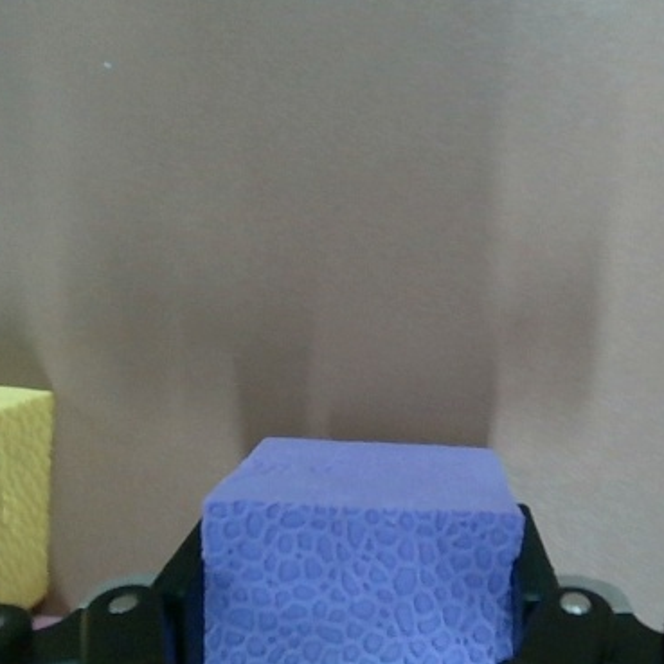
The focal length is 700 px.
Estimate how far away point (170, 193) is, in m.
0.192
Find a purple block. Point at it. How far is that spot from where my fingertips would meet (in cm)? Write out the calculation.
Where the fingertips would meet: at (368, 562), depth ~ 16.4 cm
Purple block: at (360, 560), depth ~ 12.8 cm
Forward = object depth - fingertip depth = 12.8 - 16.4 = -3.6 cm
Right of the fingertips ~ 0.1 cm
Down from the fingertips ~ -1.4 cm
Distance = sqrt(forward**2 + right**2 + down**2) = sqrt((-3.6)**2 + 0.1**2 + (-1.4)**2) = 3.9 cm
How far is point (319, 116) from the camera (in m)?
0.188
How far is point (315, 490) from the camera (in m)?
0.136
